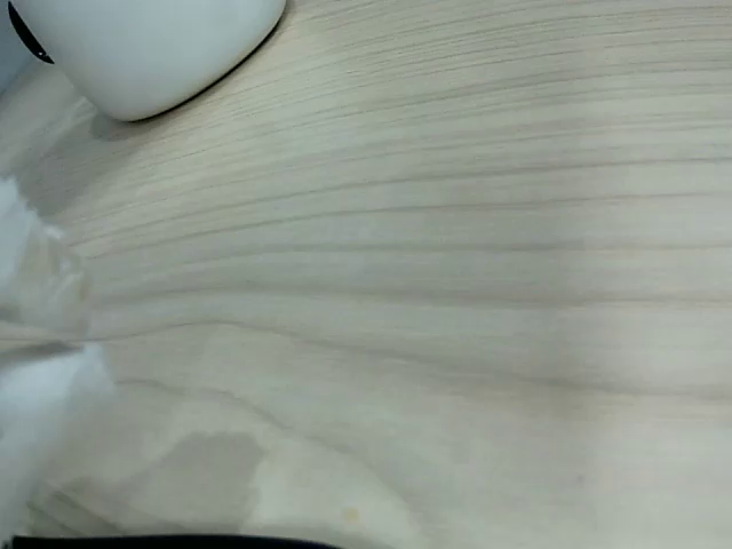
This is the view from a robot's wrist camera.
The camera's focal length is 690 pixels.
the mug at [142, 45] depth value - 17 centimeters
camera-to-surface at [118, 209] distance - 17 centimeters
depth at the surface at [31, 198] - 22 centimeters
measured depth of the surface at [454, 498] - 8 centimeters
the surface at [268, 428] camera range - 10 centimeters
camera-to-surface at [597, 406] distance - 8 centimeters
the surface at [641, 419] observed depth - 8 centimeters
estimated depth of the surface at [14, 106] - 36 centimeters
